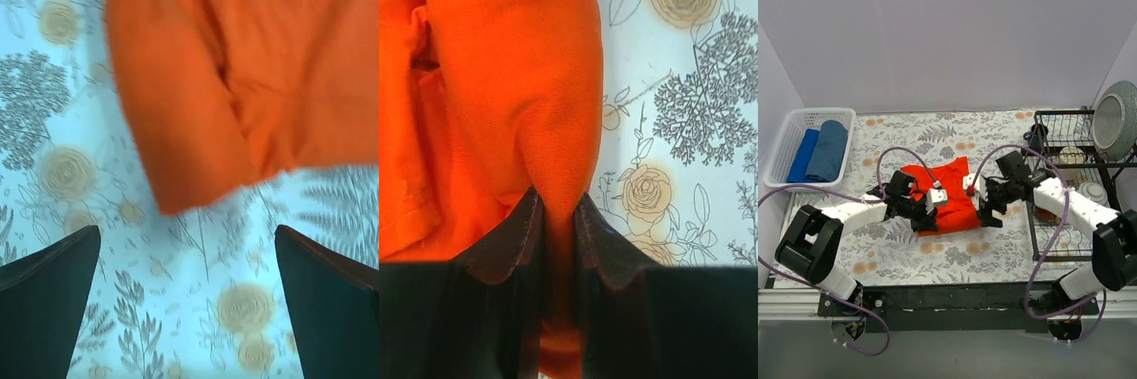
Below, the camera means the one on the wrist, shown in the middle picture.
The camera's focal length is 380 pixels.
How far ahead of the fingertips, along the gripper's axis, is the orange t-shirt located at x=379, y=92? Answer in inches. 1.2 in in the pointing direction.
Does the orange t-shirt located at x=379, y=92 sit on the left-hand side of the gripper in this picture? Yes
